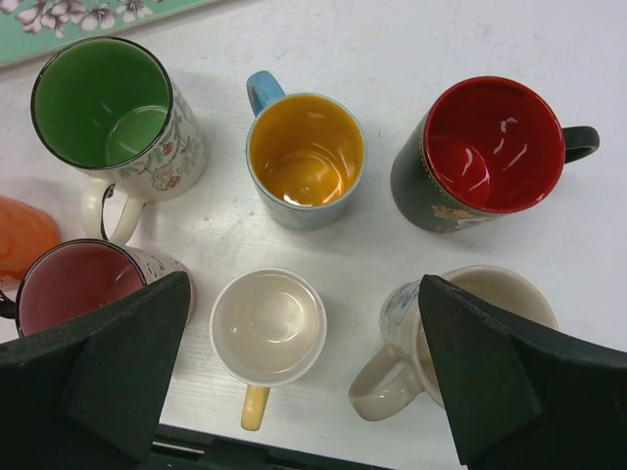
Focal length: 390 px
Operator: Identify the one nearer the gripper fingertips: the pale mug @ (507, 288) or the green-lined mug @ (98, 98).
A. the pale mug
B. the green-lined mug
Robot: A
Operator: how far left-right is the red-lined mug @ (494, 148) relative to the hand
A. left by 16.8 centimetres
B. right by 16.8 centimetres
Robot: B
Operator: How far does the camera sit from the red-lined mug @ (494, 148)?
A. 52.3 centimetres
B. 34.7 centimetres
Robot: B
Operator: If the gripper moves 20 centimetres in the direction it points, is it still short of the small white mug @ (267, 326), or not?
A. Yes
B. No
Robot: B
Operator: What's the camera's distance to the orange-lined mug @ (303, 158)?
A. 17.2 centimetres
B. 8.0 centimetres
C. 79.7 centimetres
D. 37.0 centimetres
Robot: D
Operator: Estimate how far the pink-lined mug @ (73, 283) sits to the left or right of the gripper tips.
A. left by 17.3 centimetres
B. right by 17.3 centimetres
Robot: A
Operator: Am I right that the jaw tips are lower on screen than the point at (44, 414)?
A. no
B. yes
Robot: A
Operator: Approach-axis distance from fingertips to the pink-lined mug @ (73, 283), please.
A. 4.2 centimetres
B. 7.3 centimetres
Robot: B
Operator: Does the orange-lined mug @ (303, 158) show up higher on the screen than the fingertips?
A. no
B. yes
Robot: B
